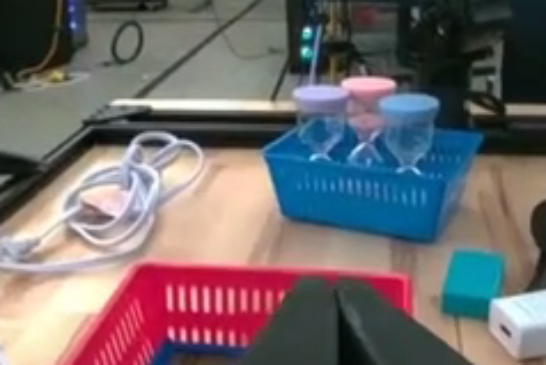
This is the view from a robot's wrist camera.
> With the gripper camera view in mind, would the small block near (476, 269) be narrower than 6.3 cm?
yes
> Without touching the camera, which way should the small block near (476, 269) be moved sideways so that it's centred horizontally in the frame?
left
